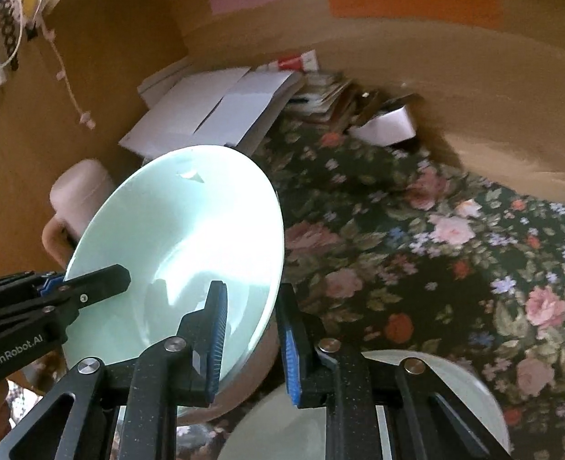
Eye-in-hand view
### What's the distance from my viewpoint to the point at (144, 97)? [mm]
The depth is 342 mm.

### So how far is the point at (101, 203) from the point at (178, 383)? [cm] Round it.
Best guess: 28 cm.

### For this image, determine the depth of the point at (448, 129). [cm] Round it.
Maybe 30 cm.

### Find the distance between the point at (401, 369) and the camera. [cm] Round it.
Roughly 7 cm.

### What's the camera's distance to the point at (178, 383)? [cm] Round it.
6 cm from the camera.

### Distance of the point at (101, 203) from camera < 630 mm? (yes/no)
Yes.

